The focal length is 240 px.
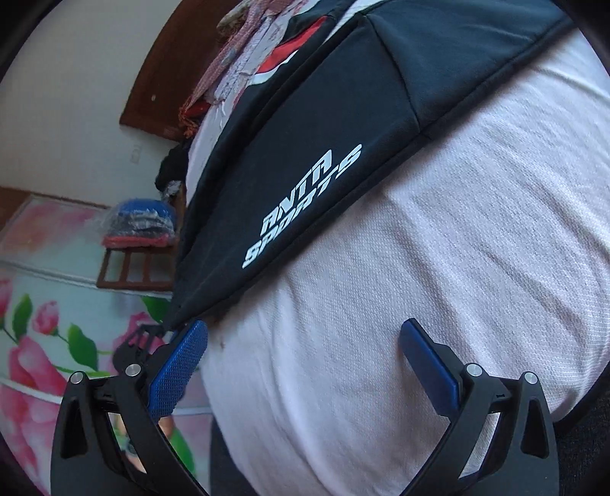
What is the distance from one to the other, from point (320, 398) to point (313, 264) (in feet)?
0.335

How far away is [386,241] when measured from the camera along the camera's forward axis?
0.436ft

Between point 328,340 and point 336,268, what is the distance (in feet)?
0.164

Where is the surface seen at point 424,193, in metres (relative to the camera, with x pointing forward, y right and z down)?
(0.116, 0.066, -0.035)

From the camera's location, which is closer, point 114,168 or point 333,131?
point 333,131

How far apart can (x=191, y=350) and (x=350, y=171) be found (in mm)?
132

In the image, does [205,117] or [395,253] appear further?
[205,117]

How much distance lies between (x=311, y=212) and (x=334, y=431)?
15.9cm

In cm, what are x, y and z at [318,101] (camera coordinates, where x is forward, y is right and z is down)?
(19.4, 1.3, -15.0)

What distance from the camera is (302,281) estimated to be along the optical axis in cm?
18.5

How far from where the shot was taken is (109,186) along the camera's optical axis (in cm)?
145.1

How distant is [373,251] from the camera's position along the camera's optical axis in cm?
13.9

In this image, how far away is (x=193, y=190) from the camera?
68.5cm

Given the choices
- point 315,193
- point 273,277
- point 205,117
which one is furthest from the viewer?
point 205,117

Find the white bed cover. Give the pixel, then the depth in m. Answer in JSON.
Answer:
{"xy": [439, 248], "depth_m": 0.107}

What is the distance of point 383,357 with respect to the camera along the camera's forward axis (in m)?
0.121

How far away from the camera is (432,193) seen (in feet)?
0.367

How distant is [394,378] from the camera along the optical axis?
0.113 metres
